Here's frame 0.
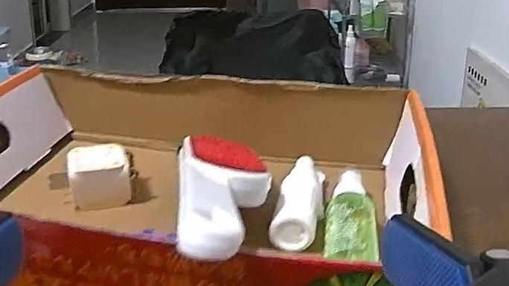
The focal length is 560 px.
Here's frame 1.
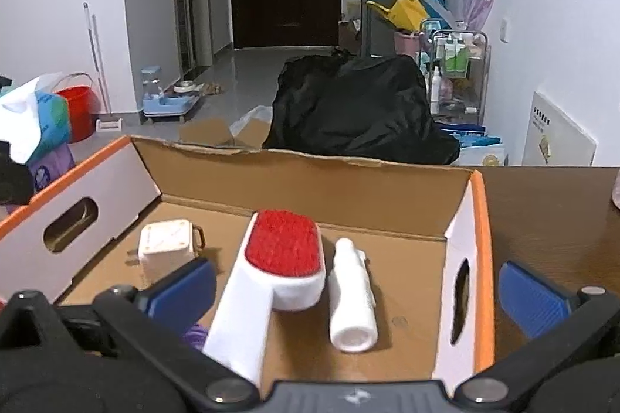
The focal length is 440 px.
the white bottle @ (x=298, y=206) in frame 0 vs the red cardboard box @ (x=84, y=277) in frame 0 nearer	The red cardboard box
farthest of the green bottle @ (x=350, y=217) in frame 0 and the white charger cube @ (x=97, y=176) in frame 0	The white charger cube
